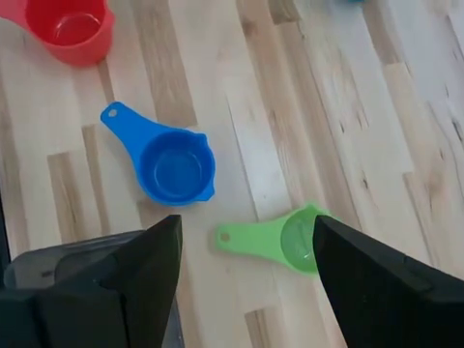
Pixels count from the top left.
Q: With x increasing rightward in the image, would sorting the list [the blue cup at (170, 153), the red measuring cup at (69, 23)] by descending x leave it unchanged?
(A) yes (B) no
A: A
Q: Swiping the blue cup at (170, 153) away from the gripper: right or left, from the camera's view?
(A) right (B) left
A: B
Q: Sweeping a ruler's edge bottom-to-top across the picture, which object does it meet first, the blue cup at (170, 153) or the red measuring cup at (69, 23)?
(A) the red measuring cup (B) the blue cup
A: B
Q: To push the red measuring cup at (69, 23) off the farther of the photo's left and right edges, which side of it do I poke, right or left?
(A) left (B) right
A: A
